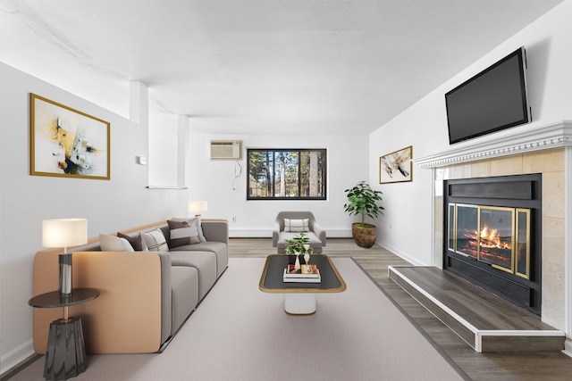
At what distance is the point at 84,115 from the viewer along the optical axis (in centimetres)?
265

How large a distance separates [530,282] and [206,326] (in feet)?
9.46

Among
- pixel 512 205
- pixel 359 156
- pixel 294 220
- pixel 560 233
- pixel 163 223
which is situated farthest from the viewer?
pixel 359 156

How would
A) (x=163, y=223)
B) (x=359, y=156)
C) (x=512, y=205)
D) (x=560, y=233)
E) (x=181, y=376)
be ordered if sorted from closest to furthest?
(x=181, y=376), (x=560, y=233), (x=512, y=205), (x=163, y=223), (x=359, y=156)

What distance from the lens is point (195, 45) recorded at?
2674 millimetres

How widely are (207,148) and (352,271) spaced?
180 inches

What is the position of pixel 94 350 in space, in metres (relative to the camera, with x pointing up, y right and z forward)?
(-1.20, -1.44, 2.04)

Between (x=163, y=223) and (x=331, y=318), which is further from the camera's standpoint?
(x=163, y=223)

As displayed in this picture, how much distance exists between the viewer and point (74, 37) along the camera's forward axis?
8.33ft

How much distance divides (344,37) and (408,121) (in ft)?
8.73

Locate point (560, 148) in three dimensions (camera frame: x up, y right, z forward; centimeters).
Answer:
(33, 213, 210)

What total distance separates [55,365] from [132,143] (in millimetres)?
2520

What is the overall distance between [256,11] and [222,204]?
202 inches

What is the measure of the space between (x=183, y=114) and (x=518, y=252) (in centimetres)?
523

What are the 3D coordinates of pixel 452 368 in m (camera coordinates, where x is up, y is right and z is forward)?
(-1.22, 1.14, 1.86)

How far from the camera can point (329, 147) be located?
684cm

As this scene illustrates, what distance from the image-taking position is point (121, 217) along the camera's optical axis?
3217 millimetres

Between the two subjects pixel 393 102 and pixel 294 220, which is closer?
pixel 393 102

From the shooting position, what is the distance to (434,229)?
3.86 meters

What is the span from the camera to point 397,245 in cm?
518

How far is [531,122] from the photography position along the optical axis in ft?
7.75

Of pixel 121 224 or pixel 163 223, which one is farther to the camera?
pixel 163 223

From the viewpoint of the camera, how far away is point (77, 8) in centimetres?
213
